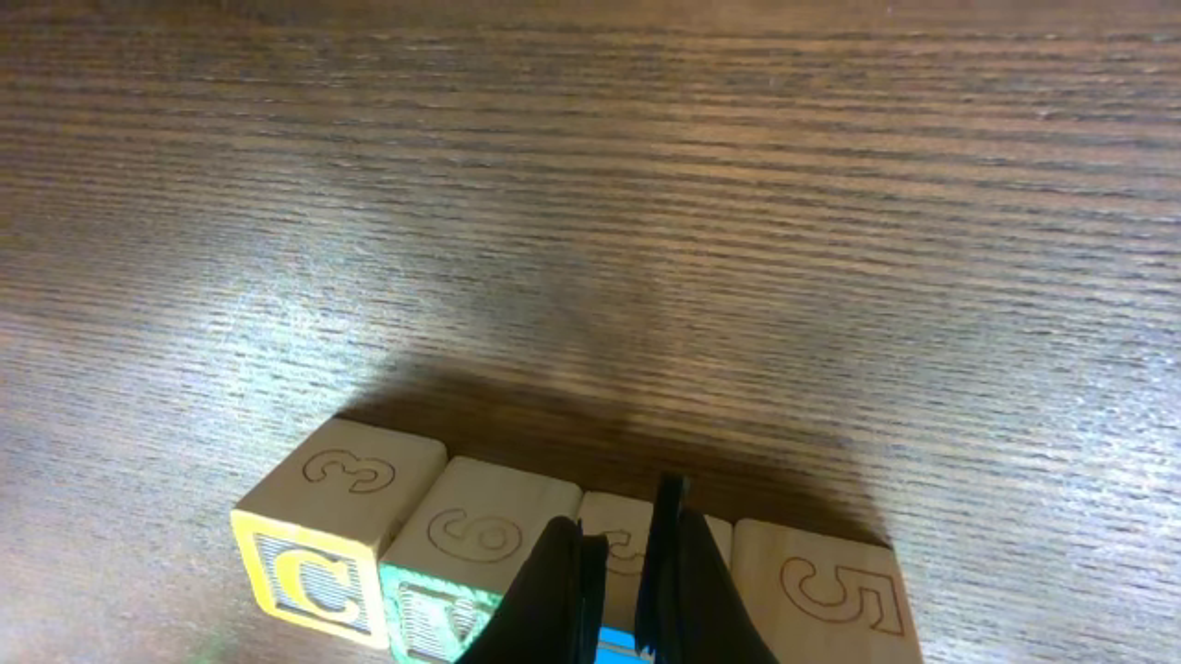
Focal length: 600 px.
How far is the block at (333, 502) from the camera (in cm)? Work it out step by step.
Physical span ≈ 4.1 cm
Opposite edges: (295, 621), (359, 425)
Span in the image = √((359 − 295)² + (621 − 425)²) = 206 px
Depth = focal length × physical span / span in the image = 600 × 4.1 / 206 = 11.9 cm
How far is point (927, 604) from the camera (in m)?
0.116
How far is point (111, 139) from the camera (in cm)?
11.6
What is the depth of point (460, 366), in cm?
11.9
